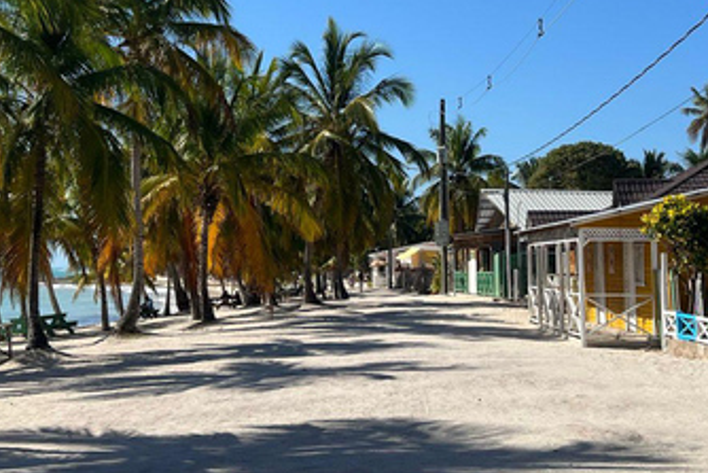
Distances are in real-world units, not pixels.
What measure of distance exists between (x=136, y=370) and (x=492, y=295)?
28.9 metres

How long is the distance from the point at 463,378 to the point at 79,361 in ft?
29.2

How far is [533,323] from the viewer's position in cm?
2558

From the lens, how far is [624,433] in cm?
939

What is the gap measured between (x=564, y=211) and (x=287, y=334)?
1685 cm

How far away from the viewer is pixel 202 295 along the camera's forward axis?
2955cm

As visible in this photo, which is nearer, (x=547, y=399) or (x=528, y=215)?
(x=547, y=399)

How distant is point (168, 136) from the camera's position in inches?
1113

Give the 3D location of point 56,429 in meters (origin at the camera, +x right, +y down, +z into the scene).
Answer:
(-3.17, 2.05, 10.36)

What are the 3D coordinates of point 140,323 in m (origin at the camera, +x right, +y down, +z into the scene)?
(-7.98, 3.23, 36.27)

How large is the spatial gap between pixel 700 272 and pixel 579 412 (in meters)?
9.30

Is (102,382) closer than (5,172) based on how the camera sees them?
Yes

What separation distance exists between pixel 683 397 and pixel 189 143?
19060mm

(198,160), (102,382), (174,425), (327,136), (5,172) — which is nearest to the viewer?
(174,425)

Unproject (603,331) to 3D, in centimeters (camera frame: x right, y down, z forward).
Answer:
(515, 196, 2031)

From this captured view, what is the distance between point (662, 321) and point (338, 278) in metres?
32.5

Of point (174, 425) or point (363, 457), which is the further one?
point (174, 425)

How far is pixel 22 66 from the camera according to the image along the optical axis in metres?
15.6

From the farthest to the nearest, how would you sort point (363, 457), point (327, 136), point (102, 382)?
point (327, 136), point (102, 382), point (363, 457)

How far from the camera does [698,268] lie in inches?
732

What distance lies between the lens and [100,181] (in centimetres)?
1745

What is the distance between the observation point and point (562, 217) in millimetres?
35148

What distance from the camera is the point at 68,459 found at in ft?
28.3
